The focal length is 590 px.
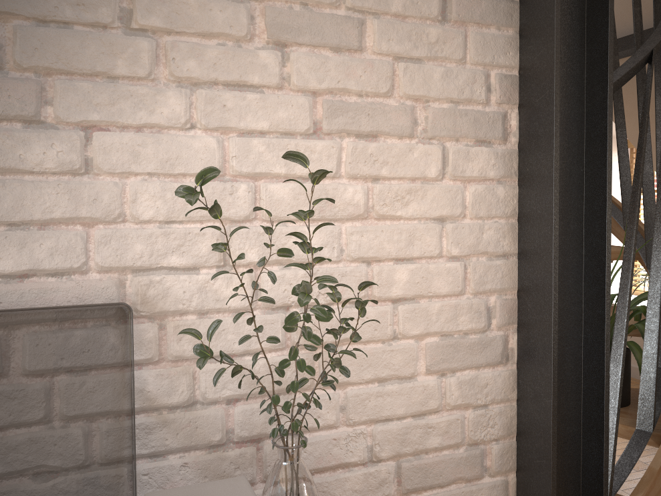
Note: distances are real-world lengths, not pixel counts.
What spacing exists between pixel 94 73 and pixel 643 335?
62.3 inches

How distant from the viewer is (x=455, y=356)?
1.11 metres

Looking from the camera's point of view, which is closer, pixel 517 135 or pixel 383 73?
pixel 383 73

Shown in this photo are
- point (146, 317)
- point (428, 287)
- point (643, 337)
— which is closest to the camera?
point (146, 317)

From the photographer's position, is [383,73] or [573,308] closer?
[383,73]

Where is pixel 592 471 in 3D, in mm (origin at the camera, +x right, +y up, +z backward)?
(507, -432, -1161)

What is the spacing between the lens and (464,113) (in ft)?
3.56

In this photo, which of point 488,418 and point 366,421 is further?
point 488,418

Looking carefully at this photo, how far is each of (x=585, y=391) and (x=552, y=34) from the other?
0.68 metres

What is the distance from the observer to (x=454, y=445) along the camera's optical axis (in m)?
1.12

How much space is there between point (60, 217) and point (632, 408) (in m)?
1.75

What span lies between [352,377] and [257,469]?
0.71ft

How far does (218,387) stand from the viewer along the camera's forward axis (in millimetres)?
948

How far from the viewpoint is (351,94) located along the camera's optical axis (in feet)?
3.28

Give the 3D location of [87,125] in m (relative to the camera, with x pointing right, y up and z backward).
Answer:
(-0.35, 0.18, -0.85)

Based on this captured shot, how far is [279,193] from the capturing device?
37.9 inches

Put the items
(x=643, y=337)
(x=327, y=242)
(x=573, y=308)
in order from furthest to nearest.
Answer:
(x=643, y=337) → (x=573, y=308) → (x=327, y=242)

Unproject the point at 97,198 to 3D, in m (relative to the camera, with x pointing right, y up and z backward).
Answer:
(-0.34, 0.07, -0.86)

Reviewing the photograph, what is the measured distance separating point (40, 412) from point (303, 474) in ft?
1.23

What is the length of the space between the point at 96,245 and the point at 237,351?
0.27 m

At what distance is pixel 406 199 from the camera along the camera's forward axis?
3.45 ft

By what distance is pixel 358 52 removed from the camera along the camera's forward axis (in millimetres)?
1002

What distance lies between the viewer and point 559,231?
3.72 feet
